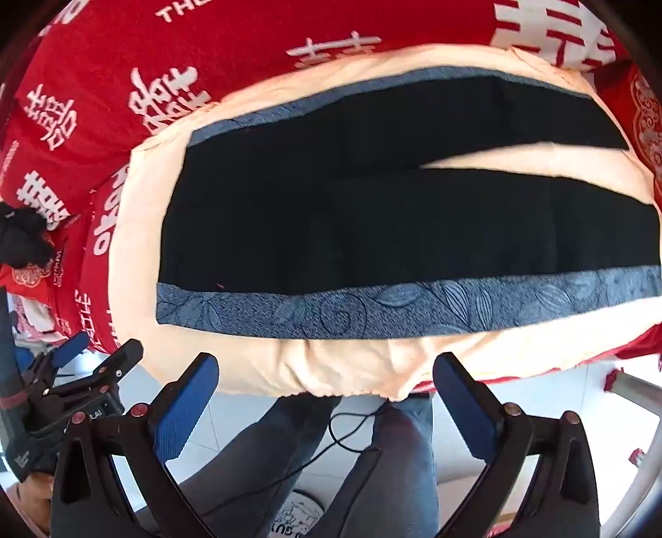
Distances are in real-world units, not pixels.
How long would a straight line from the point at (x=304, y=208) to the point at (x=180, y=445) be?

Close to 0.242 m.

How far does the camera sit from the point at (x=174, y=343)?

Depth: 0.311 m.

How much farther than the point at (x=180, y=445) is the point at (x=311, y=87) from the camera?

Just about 0.279 m.

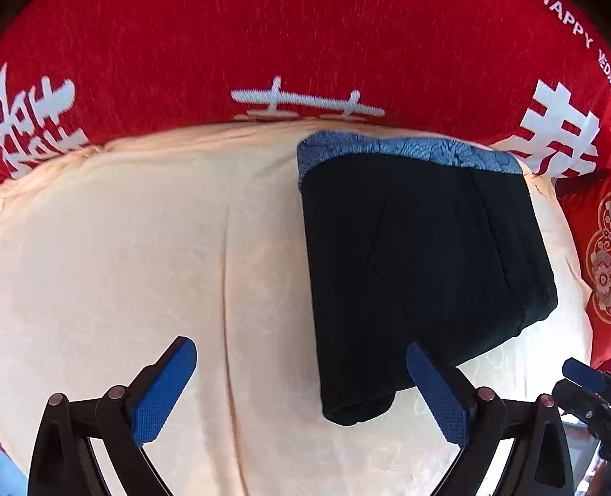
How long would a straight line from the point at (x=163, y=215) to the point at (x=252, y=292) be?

Close to 0.114 m.

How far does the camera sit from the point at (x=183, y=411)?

Depth: 0.165 m.

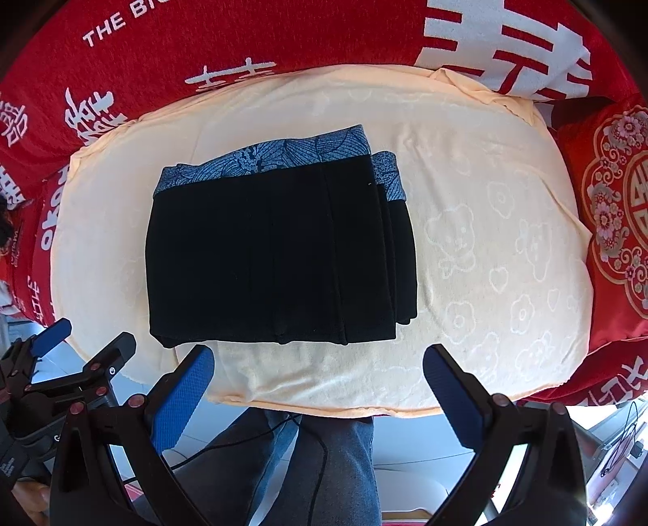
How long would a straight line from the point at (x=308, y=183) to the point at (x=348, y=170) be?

Close to 0.037 m.

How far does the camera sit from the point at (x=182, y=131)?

Depth: 0.331 m.

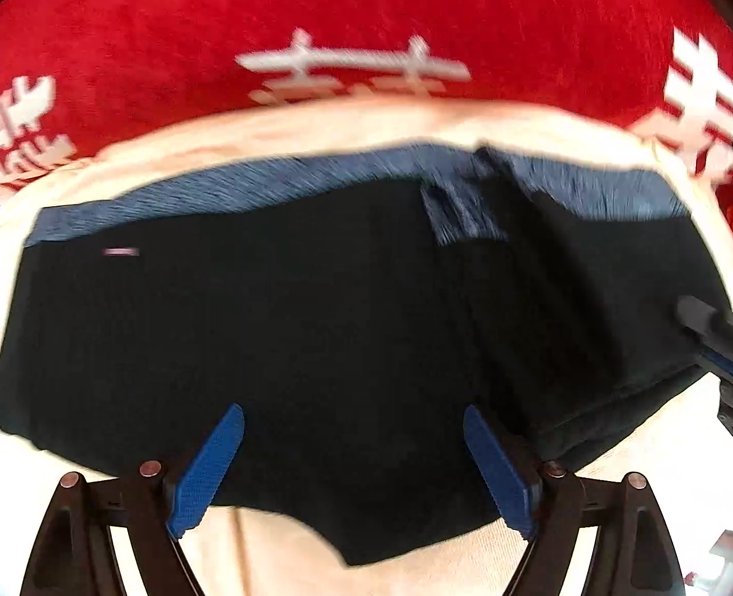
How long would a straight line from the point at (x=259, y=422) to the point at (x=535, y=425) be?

Close to 0.115 m.

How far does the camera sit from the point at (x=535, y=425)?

Depth: 0.101 m.

